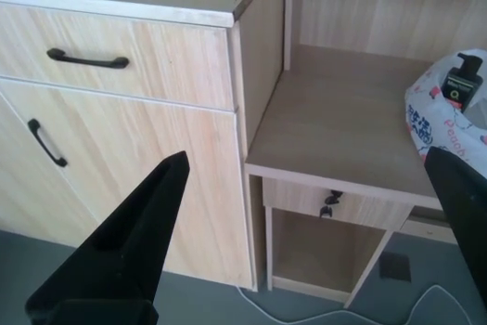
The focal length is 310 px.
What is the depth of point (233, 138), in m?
0.49
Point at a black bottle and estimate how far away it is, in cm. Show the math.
Location: (464, 82)
Edge pixels: (448, 73), (477, 88)
Apparent span = √((477 − 448)² + (88 − 73)²) = 33 px
Real span ≈ 5.6 cm
Distance from the camera = focal length × real span ÷ apparent span = 310 × 5.6 ÷ 33 = 52.6 cm
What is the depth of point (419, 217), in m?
0.57
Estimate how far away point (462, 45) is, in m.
0.71
